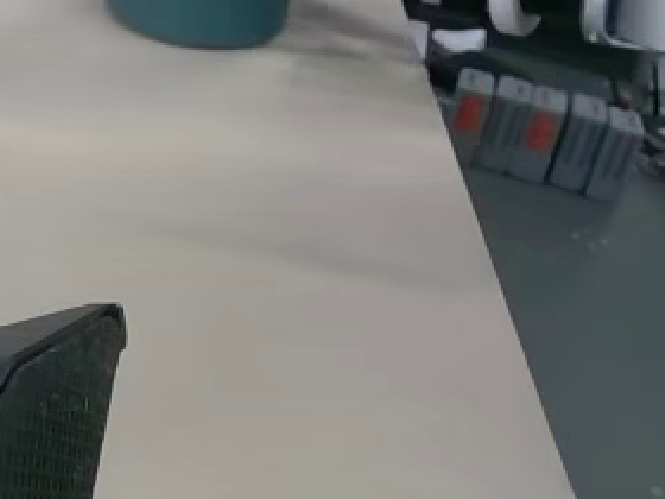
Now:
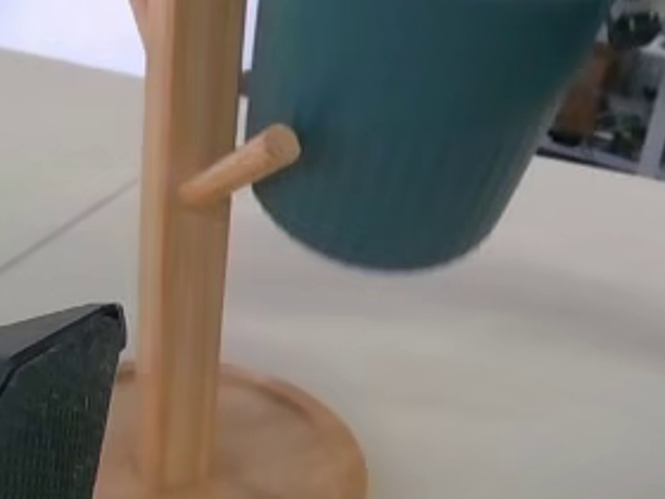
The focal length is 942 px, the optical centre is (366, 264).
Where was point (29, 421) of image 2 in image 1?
on the gripper
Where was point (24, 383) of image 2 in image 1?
on the gripper
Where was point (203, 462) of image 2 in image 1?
out of view
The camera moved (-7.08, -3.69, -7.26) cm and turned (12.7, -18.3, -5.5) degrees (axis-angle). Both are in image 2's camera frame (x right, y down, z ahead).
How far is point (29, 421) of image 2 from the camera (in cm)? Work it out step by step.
Match in image 1: it moves with the camera, so can't triangulate
Estimated depth ≈ 7.6 cm
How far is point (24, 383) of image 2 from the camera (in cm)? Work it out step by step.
Match in image 1: it moves with the camera, so can't triangulate
Estimated depth ≈ 7.6 cm
